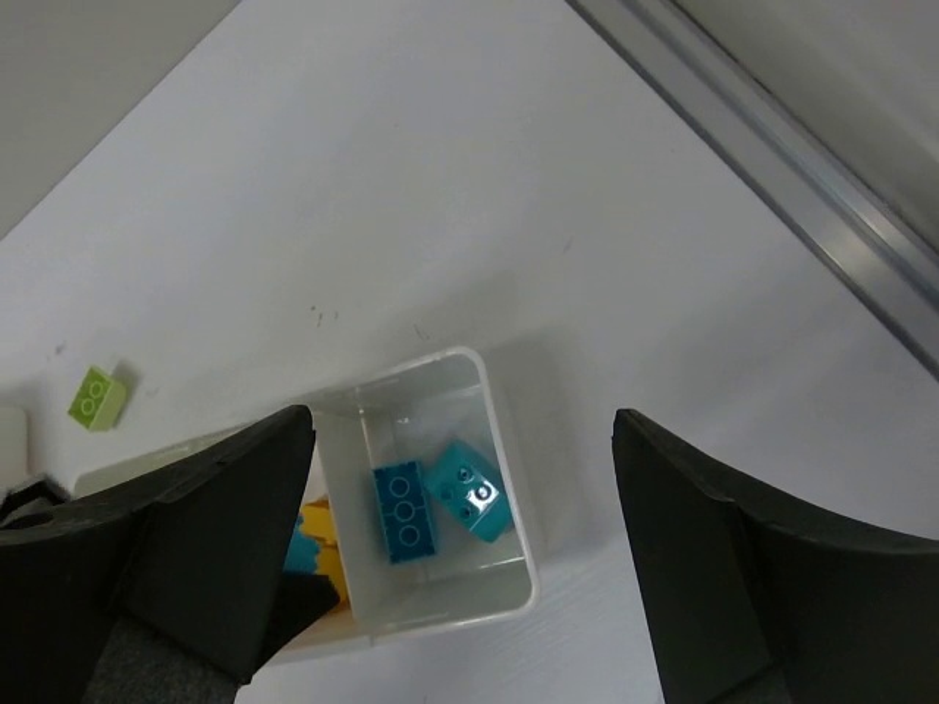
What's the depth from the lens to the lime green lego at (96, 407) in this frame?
About 18.8 inches from the camera.

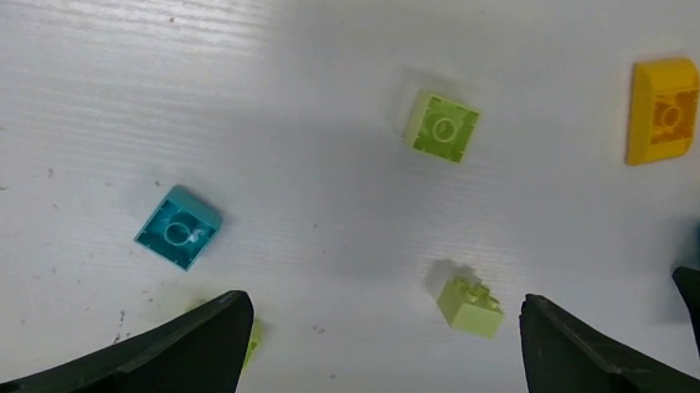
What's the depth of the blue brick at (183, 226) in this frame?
About 10.3 inches from the camera.

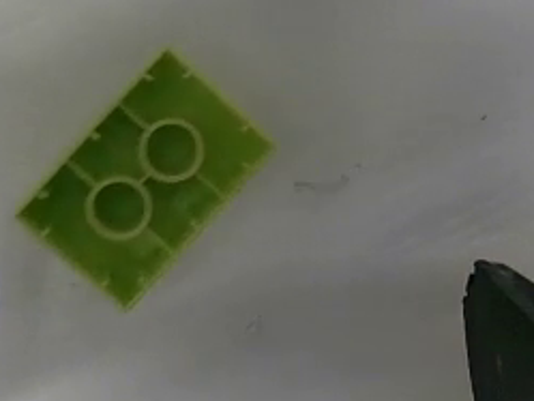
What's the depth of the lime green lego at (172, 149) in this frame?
About 6.8 inches from the camera.

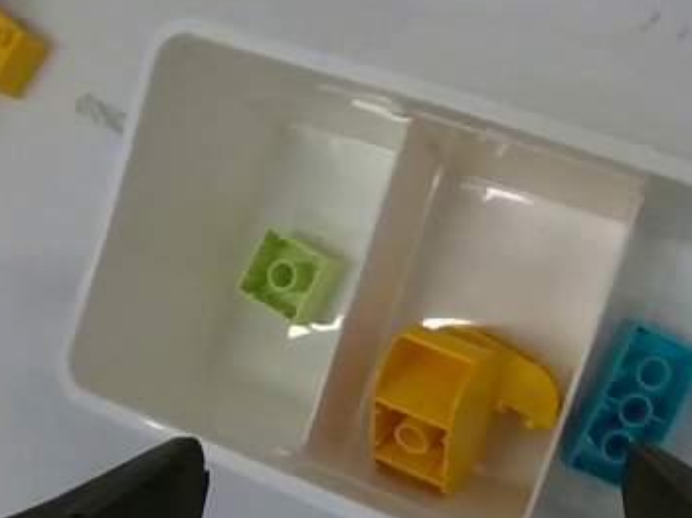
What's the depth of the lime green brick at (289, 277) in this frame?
About 13.5 inches from the camera.

